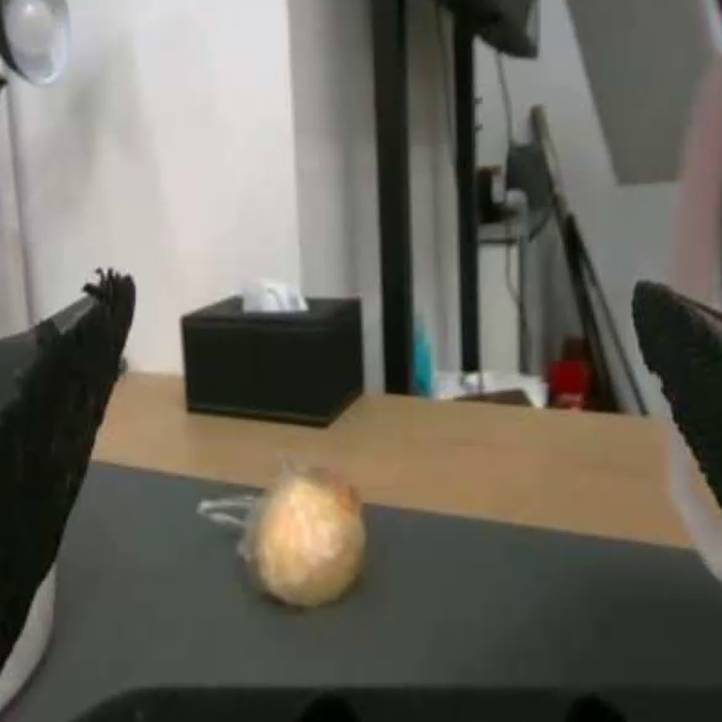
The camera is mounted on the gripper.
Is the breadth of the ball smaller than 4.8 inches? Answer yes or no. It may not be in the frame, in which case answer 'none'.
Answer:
Yes.
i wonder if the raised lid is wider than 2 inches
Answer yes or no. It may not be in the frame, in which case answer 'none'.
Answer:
none
